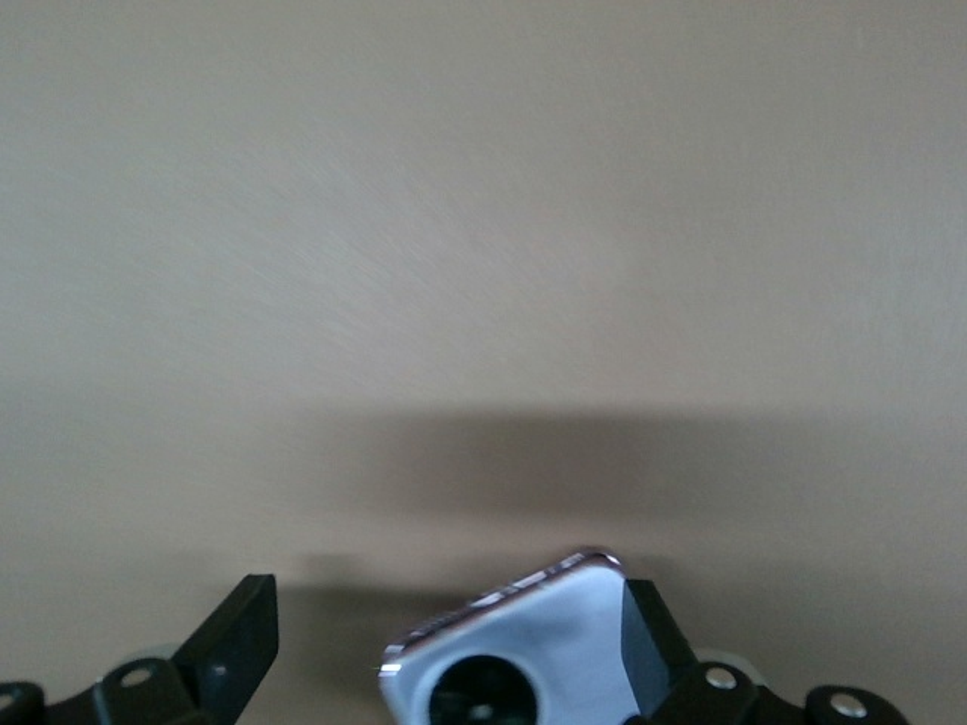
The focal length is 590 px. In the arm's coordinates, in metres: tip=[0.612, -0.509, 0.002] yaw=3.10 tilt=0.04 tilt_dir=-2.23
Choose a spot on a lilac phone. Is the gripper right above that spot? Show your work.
Lilac phone: pixel (522, 650)
Spot straight below the gripper: (453, 567)
Offset right in the picture ≈ 0.020 m
Offset up in the picture ≈ -0.019 m
Picture right, in the arm's axes = (cos(yaw), sin(yaw)) = (cos(3.10), sin(3.10)) = (-0.999, 0.042)
Picture up, in the arm's axes = (-sin(yaw), cos(yaw)) = (-0.042, -0.999)
Move = offset right × picture right + offset up × picture up = 0.020 × (-0.999, 0.042) + (-0.019) × (-0.042, -0.999) = (-0.019, 0.020) m
Goal = tip + move = (0.612, -0.509) + (-0.019, 0.020) = (0.593, -0.489) m
Length of the move = √((-0.019)² + 0.020²) = 0.028 m
Lined up (within 0.02 m)? 0.028 ≥ 0.02, so no
